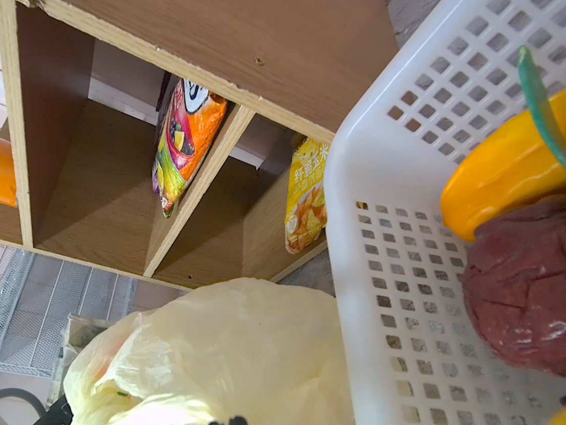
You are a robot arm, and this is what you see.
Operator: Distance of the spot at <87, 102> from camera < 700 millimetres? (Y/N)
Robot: Y.
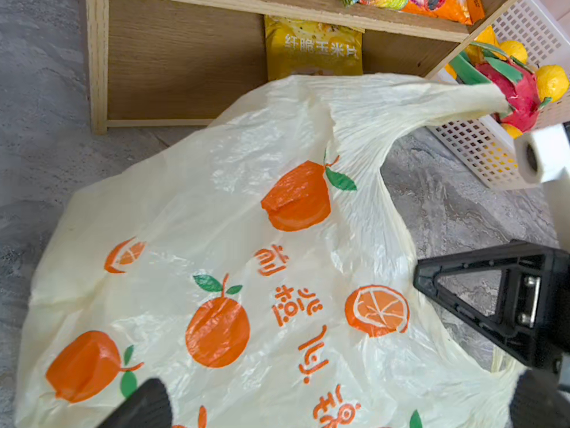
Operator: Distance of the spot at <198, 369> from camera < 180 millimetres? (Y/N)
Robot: N.
